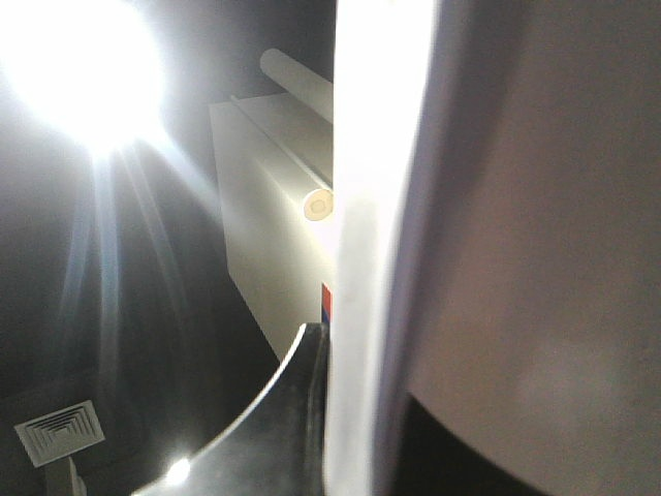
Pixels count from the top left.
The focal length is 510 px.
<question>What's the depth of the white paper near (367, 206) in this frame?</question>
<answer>The white paper near (367, 206) has a depth from the camera of 92 millimeters.</answer>
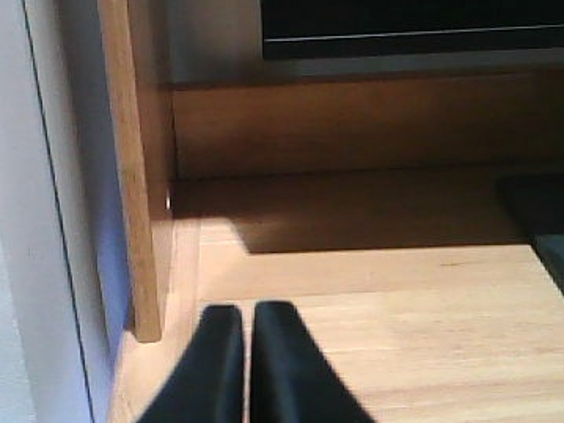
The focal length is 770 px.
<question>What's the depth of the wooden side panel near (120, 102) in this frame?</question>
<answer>The wooden side panel near (120, 102) has a depth from the camera of 404 millimeters.</answer>
